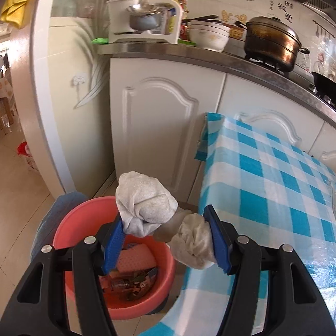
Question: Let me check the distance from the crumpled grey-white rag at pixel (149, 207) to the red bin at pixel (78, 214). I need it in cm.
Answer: 24.6

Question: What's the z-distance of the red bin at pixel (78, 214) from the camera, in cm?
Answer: 26.4

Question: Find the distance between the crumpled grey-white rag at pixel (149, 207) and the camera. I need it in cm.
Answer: 9.2

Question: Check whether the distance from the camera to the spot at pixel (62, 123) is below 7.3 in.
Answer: No.

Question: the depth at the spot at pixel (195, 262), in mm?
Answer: 91

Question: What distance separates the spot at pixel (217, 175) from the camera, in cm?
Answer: 26.5

